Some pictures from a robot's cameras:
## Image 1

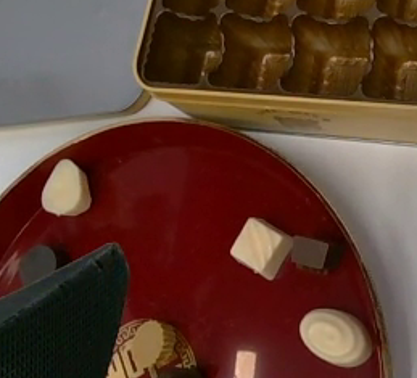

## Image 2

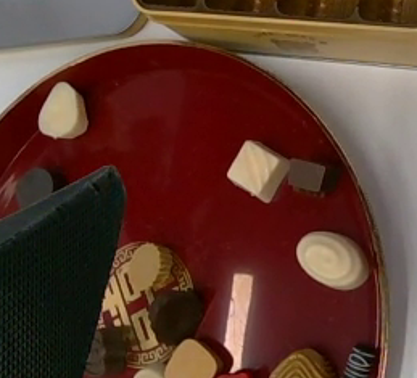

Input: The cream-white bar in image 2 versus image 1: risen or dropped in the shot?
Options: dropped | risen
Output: risen
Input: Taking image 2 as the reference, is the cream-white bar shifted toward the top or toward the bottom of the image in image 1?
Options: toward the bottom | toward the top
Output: toward the bottom
